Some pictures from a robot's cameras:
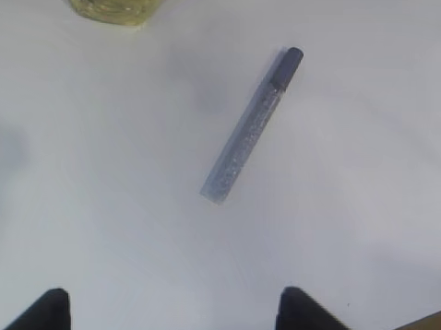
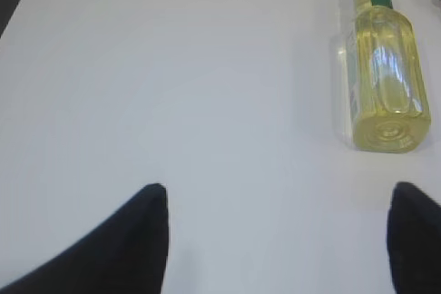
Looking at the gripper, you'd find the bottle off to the right in this shot.
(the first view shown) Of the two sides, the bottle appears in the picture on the left.
